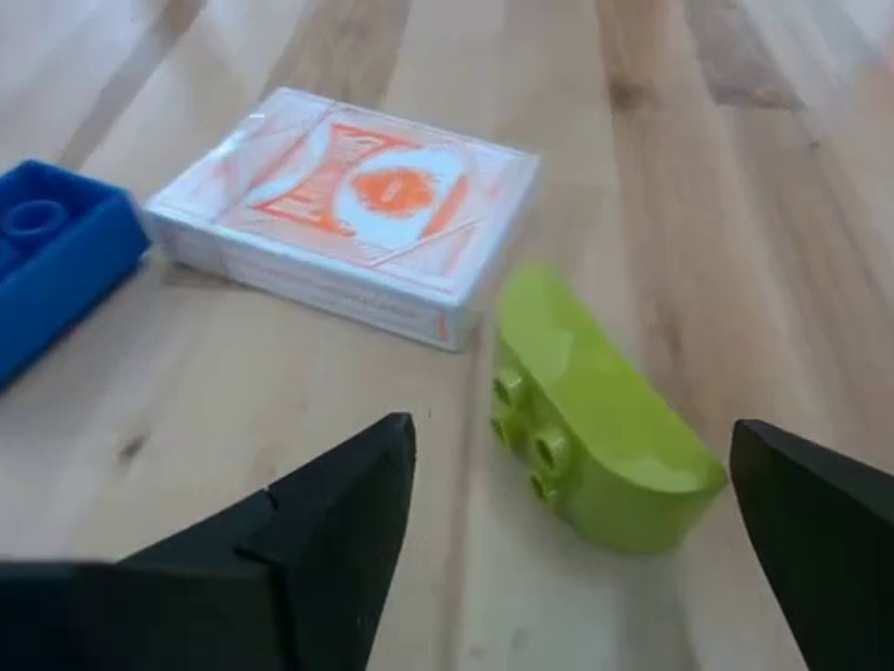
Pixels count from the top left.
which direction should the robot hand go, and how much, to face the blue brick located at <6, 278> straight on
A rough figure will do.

Left by 0.13 m, then up by 0.02 m

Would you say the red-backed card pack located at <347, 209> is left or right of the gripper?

Left

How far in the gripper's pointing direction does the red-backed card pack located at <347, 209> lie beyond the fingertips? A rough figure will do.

About 0.07 m

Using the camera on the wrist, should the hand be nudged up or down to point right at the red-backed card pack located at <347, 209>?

Up

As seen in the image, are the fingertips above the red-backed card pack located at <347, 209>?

No

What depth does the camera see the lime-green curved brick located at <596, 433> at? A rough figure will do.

About 0.11 m

